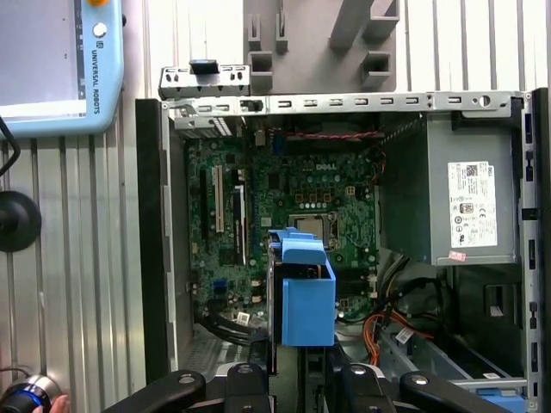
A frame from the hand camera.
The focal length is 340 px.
- camera to pixel 25,139 distance pls
Reply in plain English.
- Approximately 45.8 cm.
- What's the depth to pixel 372,381? Reply in plain English.
- The depth is 10.1 cm.
- What depth does the camera see pixel 238,269 at? Reply in plain English.
- The depth is 44.5 cm.
- What distance is there between pixel 505,99 and pixel 325,53? Reply in plain English.
- Around 24.1 cm.
- Find the depth of pixel 362,159. Reply in plain English.
- It's 44.7 cm away.
- Which is the closer of the two, pixel 431,255 or pixel 325,53? Reply in plain English.
- Pixel 431,255, it seems.
